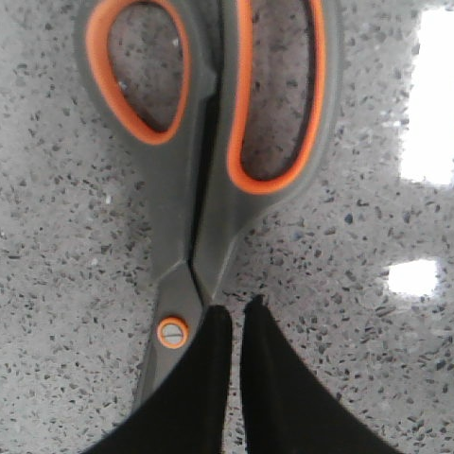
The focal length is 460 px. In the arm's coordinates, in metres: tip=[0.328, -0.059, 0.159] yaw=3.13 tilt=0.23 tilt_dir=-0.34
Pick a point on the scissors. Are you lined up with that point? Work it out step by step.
Scissors: pixel (204, 199)
Where the gripper would land: (261, 275)
Offset right in the image ≈ -0.017 m
Offset up in the image ≈ 0.027 m
Image right, in the arm's axes = (cos(yaw), sin(yaw)) = (cos(3.13), sin(3.13)) = (-1.000, 0.012)
Image up, in the arm's axes = (-sin(yaw), cos(yaw)) = (-0.012, -1.000)
Move = offset right × image right + offset up × image up = -0.017 × (-1.000, 0.012) + 0.027 × (-0.012, -1.000) = (0.017, -0.027) m
Target = tip + move = (0.328, -0.059) + (0.017, -0.027) = (0.345, -0.086) m
Length of the move = √(0.017² + (-0.027)²) = 0.032 m
Lined up (within 0.02 m)? 0.032 ≥ 0.02, so no
